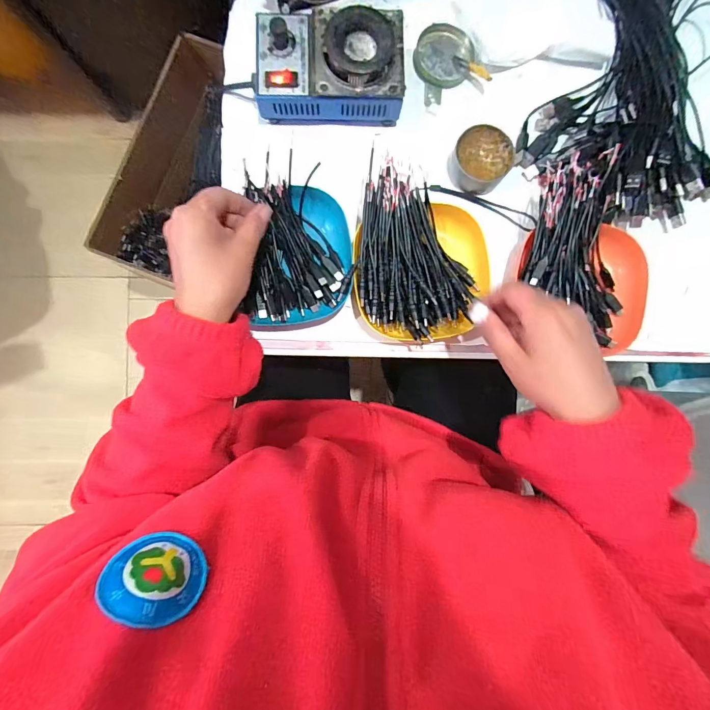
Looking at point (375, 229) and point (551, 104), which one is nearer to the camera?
point (375, 229)

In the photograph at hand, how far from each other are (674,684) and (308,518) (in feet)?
0.664

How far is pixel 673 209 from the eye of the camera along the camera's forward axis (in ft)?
1.334

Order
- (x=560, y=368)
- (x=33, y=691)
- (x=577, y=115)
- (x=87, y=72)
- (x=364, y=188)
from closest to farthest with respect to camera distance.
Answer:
(x=33, y=691), (x=560, y=368), (x=364, y=188), (x=577, y=115), (x=87, y=72)

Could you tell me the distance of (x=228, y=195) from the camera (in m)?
0.318

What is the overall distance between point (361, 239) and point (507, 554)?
294 millimetres

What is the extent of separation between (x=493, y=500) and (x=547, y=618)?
10.2cm

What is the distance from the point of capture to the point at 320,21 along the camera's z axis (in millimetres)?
373

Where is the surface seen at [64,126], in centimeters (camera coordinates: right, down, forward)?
(-68.6, -53.9, 87.2)

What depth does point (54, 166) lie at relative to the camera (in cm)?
88.8

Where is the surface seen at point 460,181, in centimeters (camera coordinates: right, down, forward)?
(11.6, -19.2, 40.8)

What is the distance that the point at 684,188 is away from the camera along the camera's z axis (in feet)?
1.298

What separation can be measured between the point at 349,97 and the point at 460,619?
1.468 ft

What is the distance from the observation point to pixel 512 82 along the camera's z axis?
419 millimetres

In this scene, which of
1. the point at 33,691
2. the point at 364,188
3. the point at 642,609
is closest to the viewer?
the point at 33,691

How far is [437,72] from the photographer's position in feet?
1.379

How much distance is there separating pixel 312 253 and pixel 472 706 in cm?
36.4

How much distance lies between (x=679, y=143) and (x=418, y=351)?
0.355 meters

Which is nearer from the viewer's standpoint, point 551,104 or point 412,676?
point 412,676

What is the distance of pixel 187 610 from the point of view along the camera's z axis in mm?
187

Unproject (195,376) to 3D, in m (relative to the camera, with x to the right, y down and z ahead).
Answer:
(-0.122, 0.016, 0.284)

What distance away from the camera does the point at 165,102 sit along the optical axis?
691 mm
